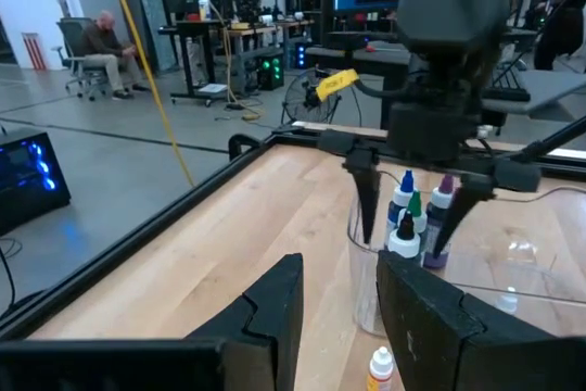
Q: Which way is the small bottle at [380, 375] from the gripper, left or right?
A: From what I can see, right.
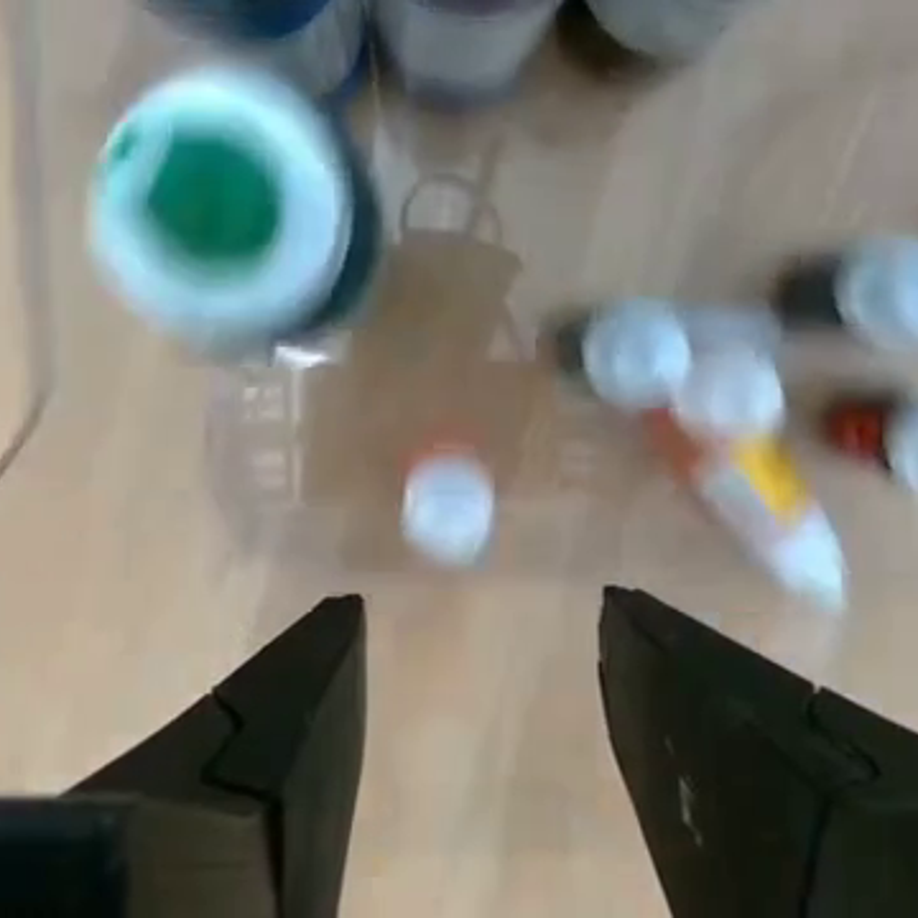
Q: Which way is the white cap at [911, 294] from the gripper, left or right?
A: From what I can see, right.
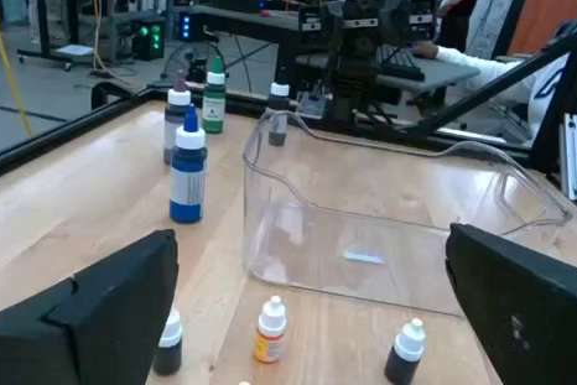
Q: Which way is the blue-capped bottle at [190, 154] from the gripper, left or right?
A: From what I can see, left.
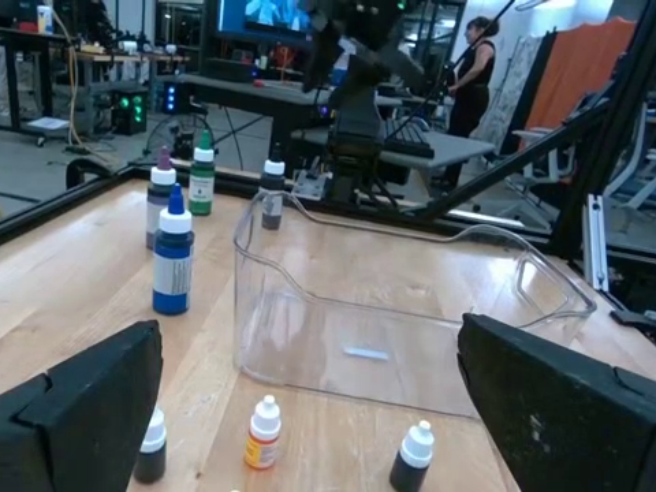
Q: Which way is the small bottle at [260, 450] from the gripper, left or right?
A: From what I can see, left.
